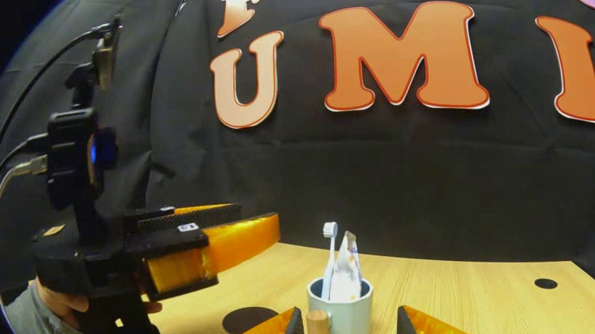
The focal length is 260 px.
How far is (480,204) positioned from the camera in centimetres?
45.7

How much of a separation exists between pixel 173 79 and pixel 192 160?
1.232ft

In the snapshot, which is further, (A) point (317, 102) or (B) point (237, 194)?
(B) point (237, 194)

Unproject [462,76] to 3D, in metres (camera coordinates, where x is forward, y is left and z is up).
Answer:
(0.424, -0.326, 0.231)

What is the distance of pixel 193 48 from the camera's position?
0.85 metres

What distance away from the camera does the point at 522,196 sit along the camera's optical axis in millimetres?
395

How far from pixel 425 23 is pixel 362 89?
24.1 cm

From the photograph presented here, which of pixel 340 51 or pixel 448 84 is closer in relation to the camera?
pixel 448 84

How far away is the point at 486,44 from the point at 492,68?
66mm

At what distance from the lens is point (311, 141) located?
663 millimetres

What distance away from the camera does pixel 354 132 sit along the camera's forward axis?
59.4 centimetres

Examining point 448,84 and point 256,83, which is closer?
point 448,84

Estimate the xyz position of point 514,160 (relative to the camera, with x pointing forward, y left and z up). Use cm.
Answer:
(39.7, -44.7, 3.6)

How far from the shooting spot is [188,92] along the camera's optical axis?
0.86 meters

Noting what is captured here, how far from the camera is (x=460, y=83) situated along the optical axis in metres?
0.43

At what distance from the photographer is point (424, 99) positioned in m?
0.48

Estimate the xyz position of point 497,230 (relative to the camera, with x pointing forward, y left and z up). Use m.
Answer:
(0.440, -0.457, -0.152)

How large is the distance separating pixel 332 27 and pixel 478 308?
0.77 meters

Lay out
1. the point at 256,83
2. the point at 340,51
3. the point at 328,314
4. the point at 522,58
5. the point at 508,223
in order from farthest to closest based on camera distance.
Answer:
1. the point at 256,83
2. the point at 340,51
3. the point at 508,223
4. the point at 522,58
5. the point at 328,314

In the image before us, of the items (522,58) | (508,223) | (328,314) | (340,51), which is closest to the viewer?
(328,314)

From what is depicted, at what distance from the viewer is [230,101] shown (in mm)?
791

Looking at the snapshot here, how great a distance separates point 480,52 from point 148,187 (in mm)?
1164

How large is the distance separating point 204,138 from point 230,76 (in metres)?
0.27
